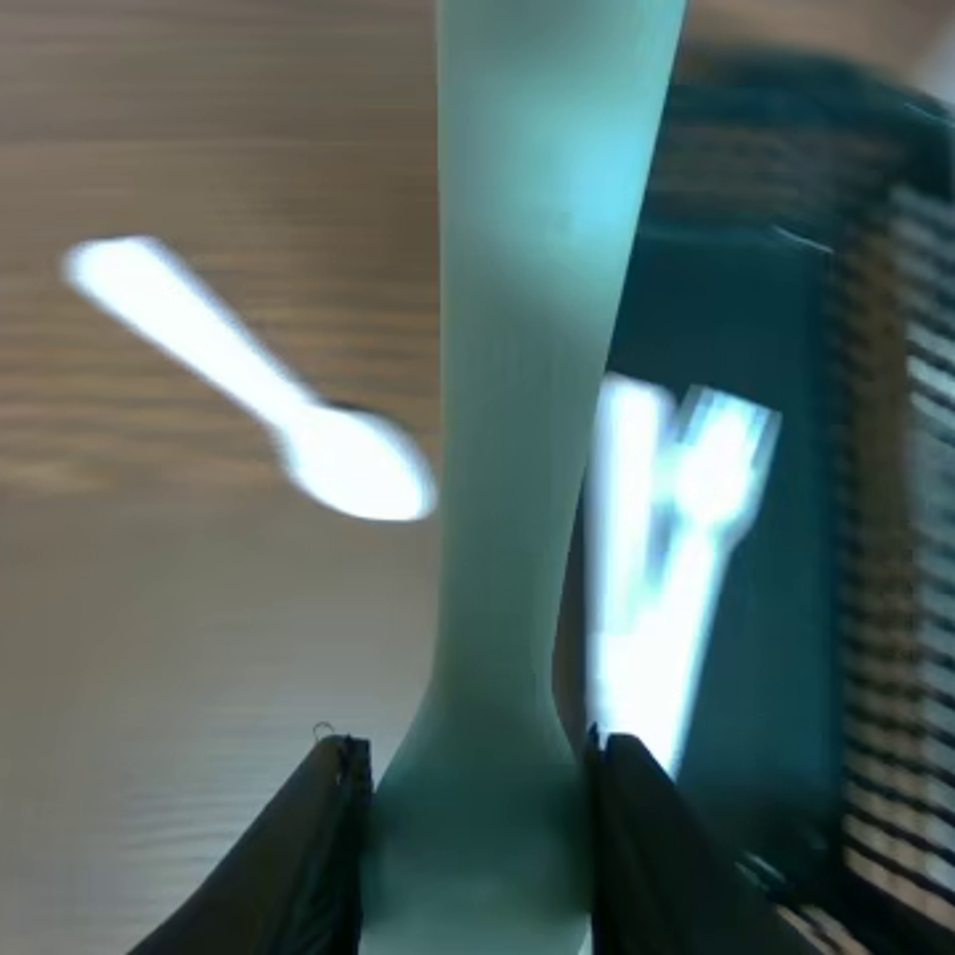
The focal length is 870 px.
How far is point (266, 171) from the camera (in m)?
0.346
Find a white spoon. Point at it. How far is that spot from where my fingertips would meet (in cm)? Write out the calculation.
Where the fingertips would meet: at (457, 783), depth ≈ 9.5 cm
White spoon: at (356, 465), depth ≈ 33.4 cm
Forward = object depth − fingertip depth = 33.4 − 9.5 = 23.9 cm
Right of the fingertips ≈ -4.1 cm
Down from the fingertips ≈ -3.9 cm
Total distance = √(forward² + right² + down²) = √(23.9² + (-4.1)² + (-3.9)²) = 24.6 cm
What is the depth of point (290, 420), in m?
0.336
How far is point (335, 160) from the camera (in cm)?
34.9
